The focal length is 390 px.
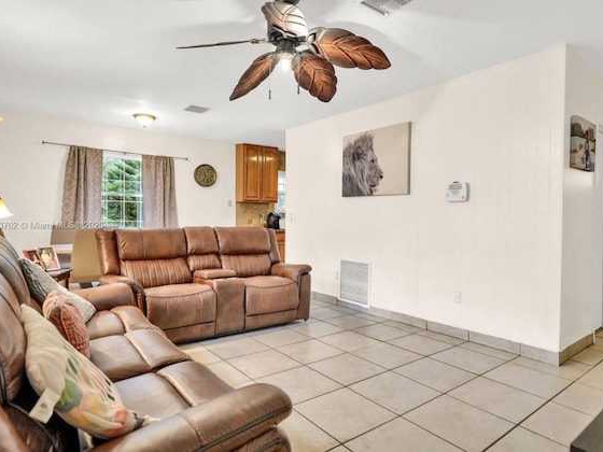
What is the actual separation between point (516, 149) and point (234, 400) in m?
2.98

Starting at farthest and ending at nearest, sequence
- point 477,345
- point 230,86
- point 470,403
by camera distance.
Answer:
point 230,86
point 477,345
point 470,403

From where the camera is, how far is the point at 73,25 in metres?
2.74

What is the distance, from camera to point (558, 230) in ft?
9.42

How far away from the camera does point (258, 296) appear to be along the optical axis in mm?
3773

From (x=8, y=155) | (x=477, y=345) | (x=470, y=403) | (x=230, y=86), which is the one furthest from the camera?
(x=8, y=155)

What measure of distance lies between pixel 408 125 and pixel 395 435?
2.95 m

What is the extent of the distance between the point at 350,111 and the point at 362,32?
6.34 ft

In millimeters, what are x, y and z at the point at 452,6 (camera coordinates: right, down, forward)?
(920, -1331, 2331)

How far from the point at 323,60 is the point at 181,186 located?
474 centimetres

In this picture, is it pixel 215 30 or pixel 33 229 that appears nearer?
pixel 215 30

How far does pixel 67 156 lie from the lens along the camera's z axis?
217 inches

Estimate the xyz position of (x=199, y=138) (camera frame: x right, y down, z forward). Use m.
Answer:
(-1.71, -1.48, 6.63)

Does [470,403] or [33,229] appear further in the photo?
[33,229]

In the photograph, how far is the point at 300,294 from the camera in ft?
13.4

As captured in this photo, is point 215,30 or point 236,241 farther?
point 236,241

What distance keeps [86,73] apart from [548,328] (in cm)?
452

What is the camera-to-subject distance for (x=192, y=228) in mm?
4206

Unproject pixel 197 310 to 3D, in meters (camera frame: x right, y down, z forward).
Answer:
(-0.90, 0.74, 3.44)

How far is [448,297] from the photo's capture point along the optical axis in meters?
3.61

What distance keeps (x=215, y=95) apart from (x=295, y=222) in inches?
82.1

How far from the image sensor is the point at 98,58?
330 centimetres

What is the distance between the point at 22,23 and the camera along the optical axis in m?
2.71
